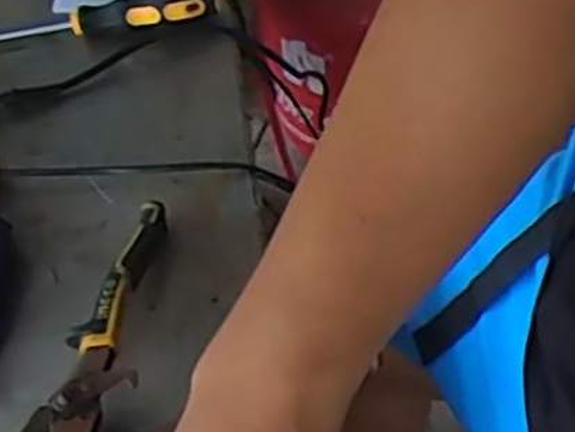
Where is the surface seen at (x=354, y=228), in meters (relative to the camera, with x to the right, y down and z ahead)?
(0.023, 0.004, 0.307)

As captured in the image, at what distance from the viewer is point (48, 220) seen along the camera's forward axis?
0.597m

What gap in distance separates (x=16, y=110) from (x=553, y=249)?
378mm

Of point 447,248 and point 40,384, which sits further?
point 40,384

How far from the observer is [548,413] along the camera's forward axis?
447mm

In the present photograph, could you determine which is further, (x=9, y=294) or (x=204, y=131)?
(x=204, y=131)

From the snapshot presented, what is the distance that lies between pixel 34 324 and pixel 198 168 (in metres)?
0.143

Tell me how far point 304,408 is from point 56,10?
48.5cm

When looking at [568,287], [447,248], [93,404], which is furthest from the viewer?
[93,404]

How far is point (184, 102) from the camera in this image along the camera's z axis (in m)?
0.660

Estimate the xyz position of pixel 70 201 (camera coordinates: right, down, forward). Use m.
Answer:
(-0.141, -0.009, 0.605)

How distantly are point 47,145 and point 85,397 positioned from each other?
212mm

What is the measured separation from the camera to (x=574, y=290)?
16.78 inches

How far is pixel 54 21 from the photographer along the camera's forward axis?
26.95 inches

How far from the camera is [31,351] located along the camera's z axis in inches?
20.91

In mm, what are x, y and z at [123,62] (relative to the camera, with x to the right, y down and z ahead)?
(-119, -111, 666)

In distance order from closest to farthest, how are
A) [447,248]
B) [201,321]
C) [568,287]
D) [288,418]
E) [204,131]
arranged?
[288,418]
[447,248]
[568,287]
[201,321]
[204,131]

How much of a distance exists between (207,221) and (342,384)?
0.979 ft

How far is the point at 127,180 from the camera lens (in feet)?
1.966

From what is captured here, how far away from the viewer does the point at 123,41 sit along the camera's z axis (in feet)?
2.207

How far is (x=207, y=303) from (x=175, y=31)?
8.89 inches

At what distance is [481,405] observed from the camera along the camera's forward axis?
0.527m

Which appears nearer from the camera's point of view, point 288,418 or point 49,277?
point 288,418
